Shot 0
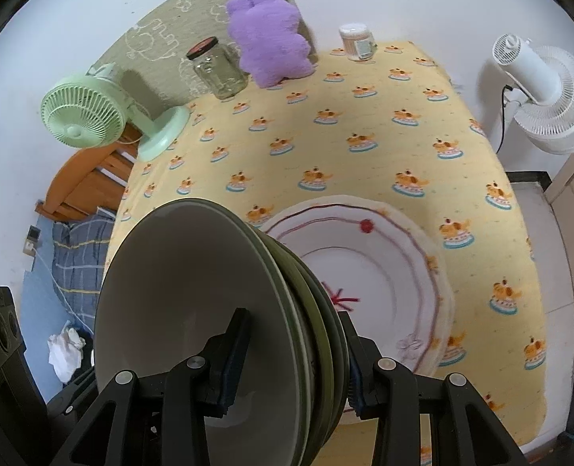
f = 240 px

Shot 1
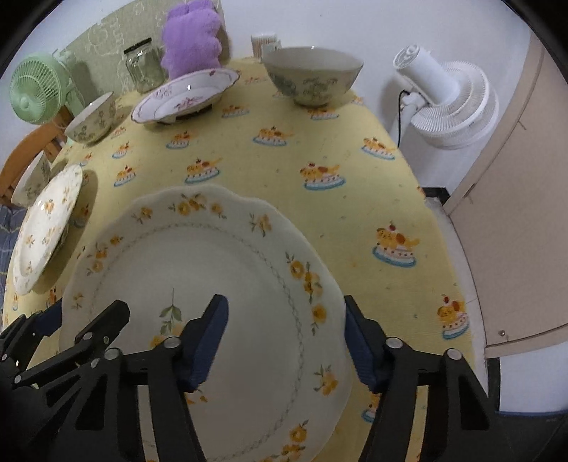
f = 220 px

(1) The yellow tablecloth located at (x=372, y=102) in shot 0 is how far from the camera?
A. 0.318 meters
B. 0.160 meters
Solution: A
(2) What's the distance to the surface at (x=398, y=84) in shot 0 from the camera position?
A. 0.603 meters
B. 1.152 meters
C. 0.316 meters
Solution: C
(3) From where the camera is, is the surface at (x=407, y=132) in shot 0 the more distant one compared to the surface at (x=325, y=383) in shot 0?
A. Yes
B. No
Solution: A
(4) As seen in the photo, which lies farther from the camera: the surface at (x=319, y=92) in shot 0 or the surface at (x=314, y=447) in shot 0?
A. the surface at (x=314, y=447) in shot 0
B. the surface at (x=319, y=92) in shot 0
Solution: B
